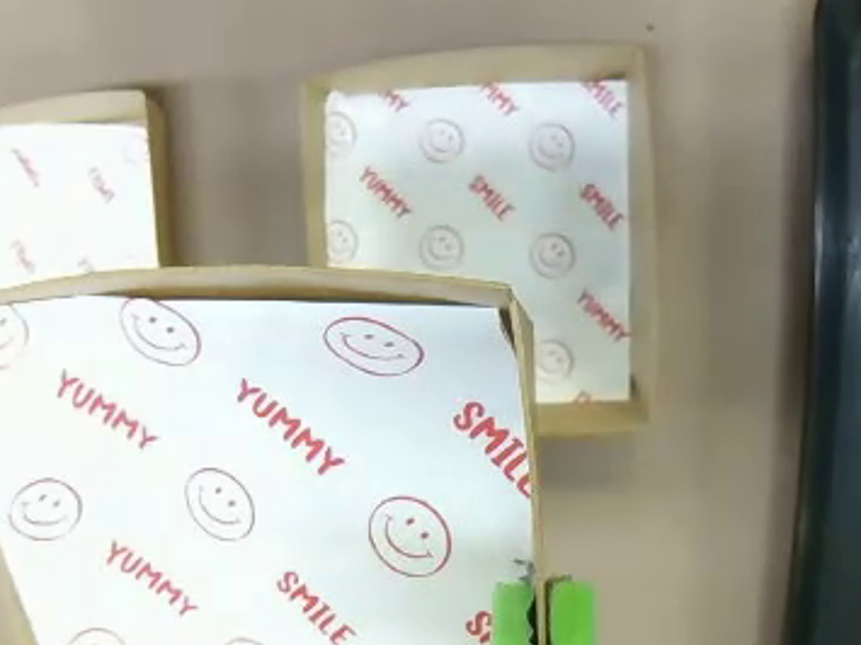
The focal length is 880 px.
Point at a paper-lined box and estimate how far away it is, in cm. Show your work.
Location: (493, 166)
Endpoints: (311, 248), (653, 236)
Span in pixels = sqrt((653 - 311)^2 + (248 - 236)^2) = 342 px
Real span ≈ 14.3 cm
Distance from the camera = focal length * real span / span in pixels = 880 * 14.3 / 342 = 36.8 cm
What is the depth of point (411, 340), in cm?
14.7
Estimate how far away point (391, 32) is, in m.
0.336
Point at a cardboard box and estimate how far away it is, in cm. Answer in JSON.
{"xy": [585, 61], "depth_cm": 32.7}
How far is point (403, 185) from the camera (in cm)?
34.8
